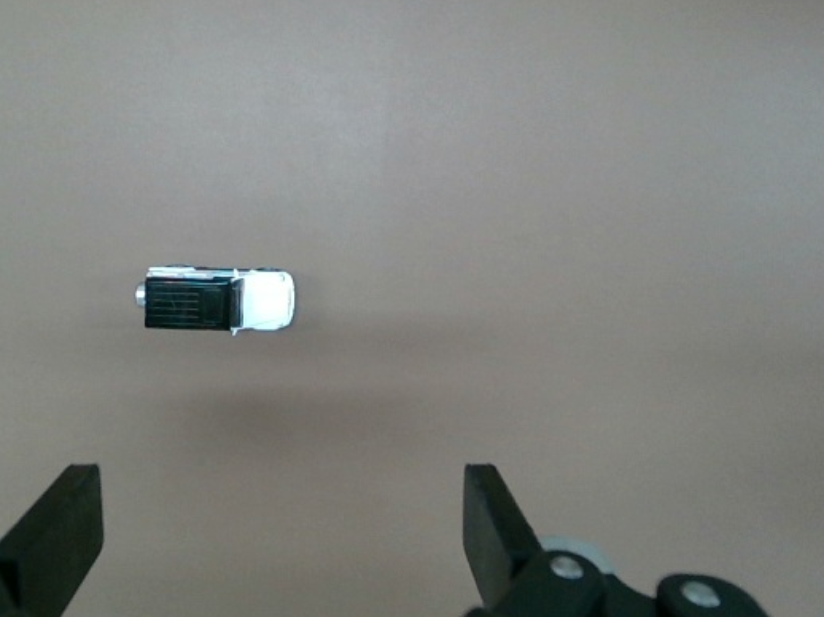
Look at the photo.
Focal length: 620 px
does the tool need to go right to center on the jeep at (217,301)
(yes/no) No.
